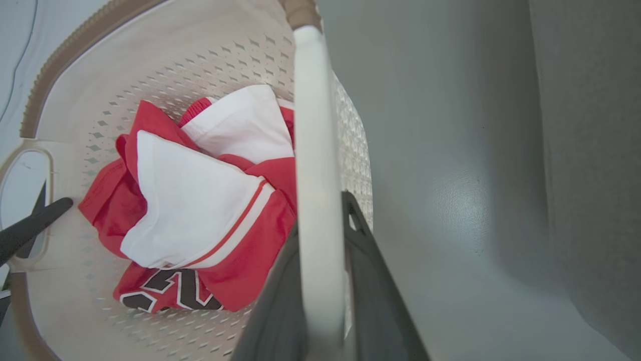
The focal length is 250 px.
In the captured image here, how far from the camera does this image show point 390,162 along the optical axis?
0.690ft

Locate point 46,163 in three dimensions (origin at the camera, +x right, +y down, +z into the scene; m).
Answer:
(-0.246, -0.014, 0.208)

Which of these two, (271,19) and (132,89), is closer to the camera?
(271,19)

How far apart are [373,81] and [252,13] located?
0.12 metres

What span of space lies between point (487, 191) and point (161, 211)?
0.26 m

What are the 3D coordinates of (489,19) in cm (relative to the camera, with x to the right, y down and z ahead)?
(13.0, -12.4, 18.5)

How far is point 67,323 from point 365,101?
300mm

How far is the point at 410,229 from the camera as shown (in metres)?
0.20

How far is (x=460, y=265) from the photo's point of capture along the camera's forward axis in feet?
0.63

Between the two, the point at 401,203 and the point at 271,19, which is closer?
the point at 271,19

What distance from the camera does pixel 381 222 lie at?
0.21m

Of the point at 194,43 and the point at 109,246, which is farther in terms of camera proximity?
the point at 109,246

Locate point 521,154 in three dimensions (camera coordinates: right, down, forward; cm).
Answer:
(15.0, -1.9, 18.0)

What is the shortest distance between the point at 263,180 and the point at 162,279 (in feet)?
0.45

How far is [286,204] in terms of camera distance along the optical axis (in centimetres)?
19.0

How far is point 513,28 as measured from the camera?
0.18m

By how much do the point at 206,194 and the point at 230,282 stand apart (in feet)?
0.25

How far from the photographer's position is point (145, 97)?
0.21 metres

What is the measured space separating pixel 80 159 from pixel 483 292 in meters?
0.38

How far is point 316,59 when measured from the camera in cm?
7.1

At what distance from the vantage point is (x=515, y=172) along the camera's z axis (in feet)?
0.59
